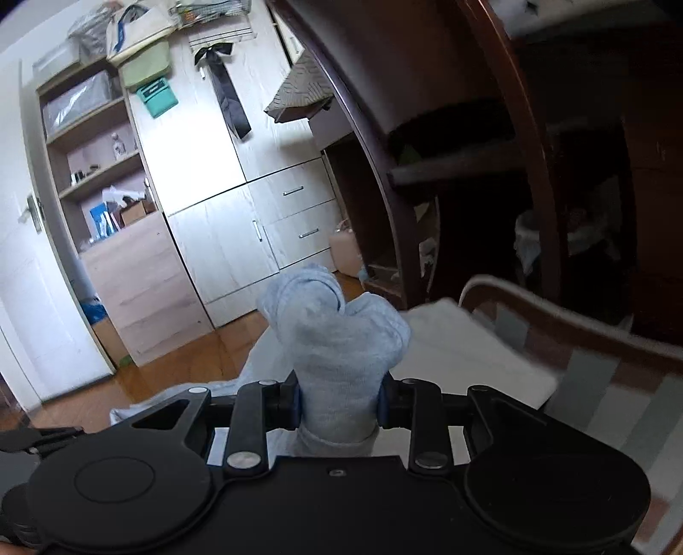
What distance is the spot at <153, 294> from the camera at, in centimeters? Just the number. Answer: 123.6
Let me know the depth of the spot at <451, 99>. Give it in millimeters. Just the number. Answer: 310
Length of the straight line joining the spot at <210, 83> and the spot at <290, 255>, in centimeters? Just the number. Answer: 85.6
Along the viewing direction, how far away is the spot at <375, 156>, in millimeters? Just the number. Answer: 526
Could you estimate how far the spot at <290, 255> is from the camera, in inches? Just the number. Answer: 55.5
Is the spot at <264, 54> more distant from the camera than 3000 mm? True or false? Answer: false
